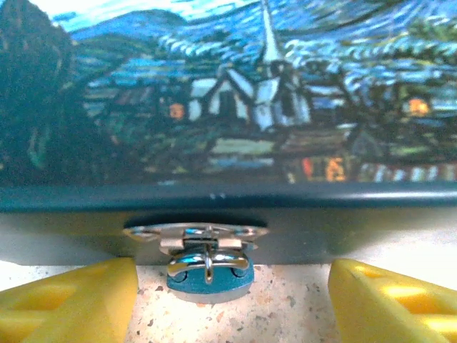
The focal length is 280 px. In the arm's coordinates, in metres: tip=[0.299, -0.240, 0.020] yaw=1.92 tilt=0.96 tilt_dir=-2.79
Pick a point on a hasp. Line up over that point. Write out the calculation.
Hasp: pixel (194, 234)
Where the gripper would land: (232, 273)
Error right in the picture ≈ -0.008 m
Error up in the picture ≈ 0.003 m
Picture right, in the arm's axes = (cos(yaw), sin(yaw)) = (cos(1.92), sin(1.92)) = (-0.342, 0.940)
Picture up, in the arm's axes = (-sin(yaw), cos(yaw)) = (-0.940, -0.342)
Move = error right × picture right + error up × picture up = -0.008 × (-0.342, 0.940) + 0.003 × (-0.940, -0.342) = (0.000, -0.009) m
Goal = tip + move = (0.299, -0.240) + (0.000, -0.009) = (0.299, -0.249) m
Distance to move = √(0.000² + (-0.009)²) = 0.009 m
Already lined up (within 0.02 m)? 0.009 < 0.02, so yes
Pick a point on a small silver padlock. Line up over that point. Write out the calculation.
Small silver padlock: pixel (209, 270)
Where the gripper would land: (232, 273)
Error right in the picture ≈ -0.005 m
Error up in the picture ≈ -0.002 m
Picture right, in the arm's axes = (cos(yaw), sin(yaw)) = (cos(1.92), sin(1.92)) = (-0.342, 0.940)
Picture up, in the arm's axes = (-sin(yaw), cos(yaw)) = (-0.940, -0.342)
Move = error right × picture right + error up × picture up = -0.005 × (-0.342, 0.940) + (-0.002) × (-0.940, -0.342) = (0.004, -0.004) m
Goal = tip + move = (0.299, -0.240) + (0.004, -0.004) = (0.303, -0.244) m
Distance to move = √(0.004² + (-0.004)²) = 0.006 m
Already lined up (within 0.02 m)? 0.006 < 0.02, so yes
